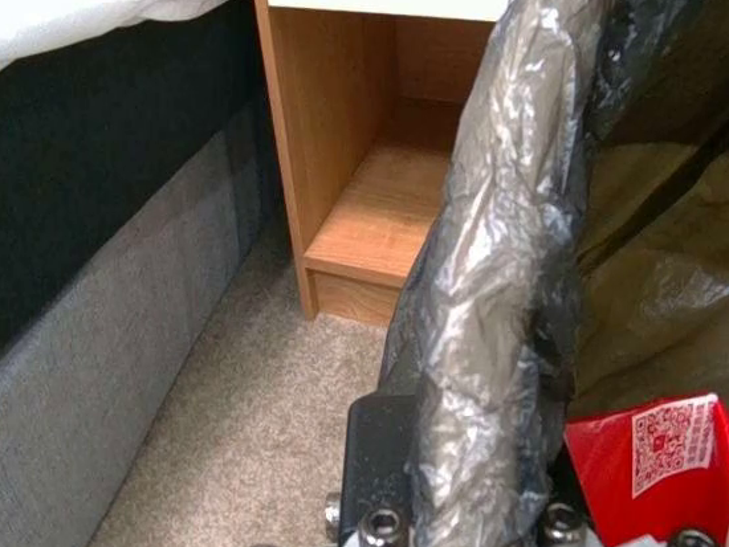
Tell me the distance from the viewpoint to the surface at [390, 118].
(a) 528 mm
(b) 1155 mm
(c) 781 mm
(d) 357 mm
c
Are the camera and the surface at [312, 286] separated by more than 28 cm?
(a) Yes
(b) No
a
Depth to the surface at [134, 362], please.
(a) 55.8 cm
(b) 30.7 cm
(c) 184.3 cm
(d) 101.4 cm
a
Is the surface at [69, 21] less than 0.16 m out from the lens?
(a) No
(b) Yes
a
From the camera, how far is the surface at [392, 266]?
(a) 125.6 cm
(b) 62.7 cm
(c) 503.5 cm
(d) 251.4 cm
b
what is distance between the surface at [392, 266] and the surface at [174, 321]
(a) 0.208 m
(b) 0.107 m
a
